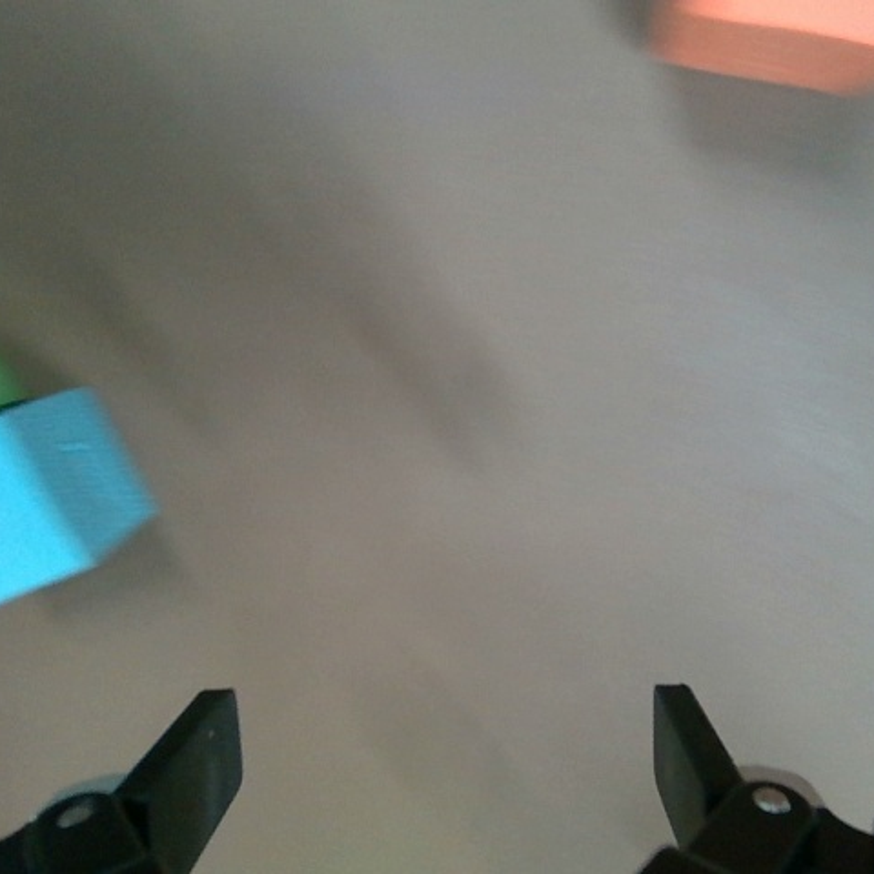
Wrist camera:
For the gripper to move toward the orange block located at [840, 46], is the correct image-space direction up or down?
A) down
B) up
B
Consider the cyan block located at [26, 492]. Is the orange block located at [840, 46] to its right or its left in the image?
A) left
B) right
B
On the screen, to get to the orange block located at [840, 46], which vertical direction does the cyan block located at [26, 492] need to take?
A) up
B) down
A
